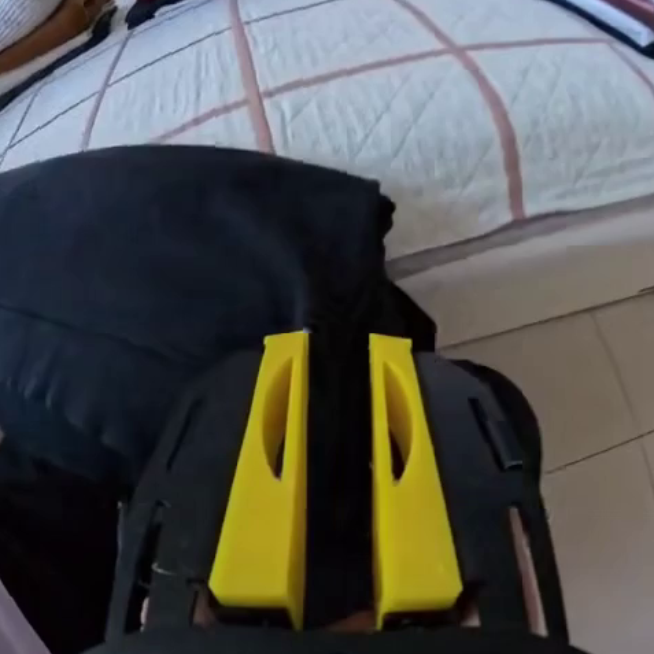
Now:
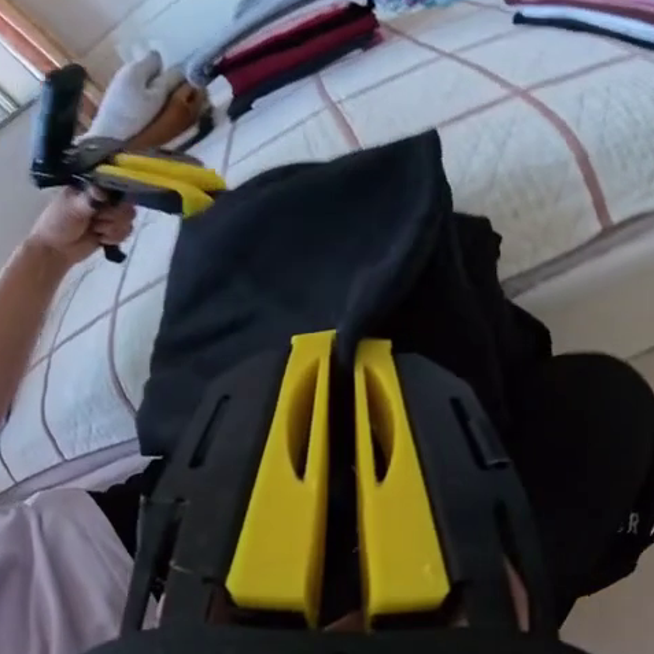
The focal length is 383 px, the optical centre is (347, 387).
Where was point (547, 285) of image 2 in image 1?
[440, 269]
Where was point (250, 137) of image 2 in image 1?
[142, 51]
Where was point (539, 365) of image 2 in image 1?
hidden
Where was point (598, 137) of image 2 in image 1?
[532, 120]
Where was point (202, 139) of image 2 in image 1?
[92, 46]
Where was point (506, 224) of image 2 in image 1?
[405, 198]
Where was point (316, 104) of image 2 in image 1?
[222, 22]
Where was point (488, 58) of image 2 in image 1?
[431, 3]
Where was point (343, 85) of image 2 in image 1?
[259, 4]
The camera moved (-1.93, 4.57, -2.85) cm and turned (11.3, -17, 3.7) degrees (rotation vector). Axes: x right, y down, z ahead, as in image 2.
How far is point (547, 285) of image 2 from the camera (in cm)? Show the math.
In image 1: (440, 269)
Lens distortion: too large to triangulate
Depth ~ 32.2 cm
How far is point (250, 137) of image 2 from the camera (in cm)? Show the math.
In image 1: (142, 51)
Lens distortion: too large to triangulate
Depth ~ 50.9 cm
